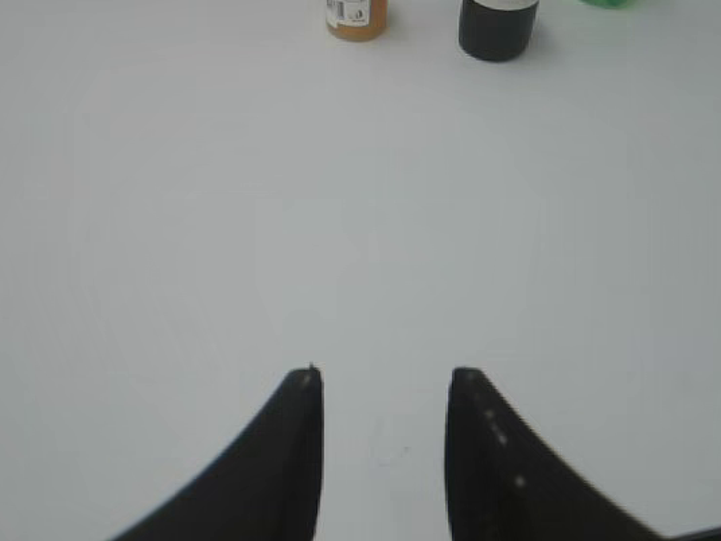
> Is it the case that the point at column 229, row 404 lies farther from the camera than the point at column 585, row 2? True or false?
false
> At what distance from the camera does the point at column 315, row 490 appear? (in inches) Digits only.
4.3
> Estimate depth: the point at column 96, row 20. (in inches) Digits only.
20.2
